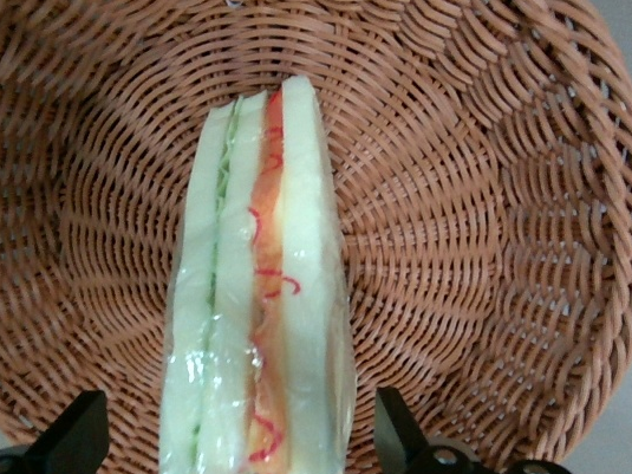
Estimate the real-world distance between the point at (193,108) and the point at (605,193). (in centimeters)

16.6 centimeters

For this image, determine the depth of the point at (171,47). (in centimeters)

19.9 centimeters

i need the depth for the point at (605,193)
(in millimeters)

160 millimeters

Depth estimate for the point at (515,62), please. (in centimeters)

16.4 centimeters

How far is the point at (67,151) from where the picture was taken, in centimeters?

21.5 centimeters

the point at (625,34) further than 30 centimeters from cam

no

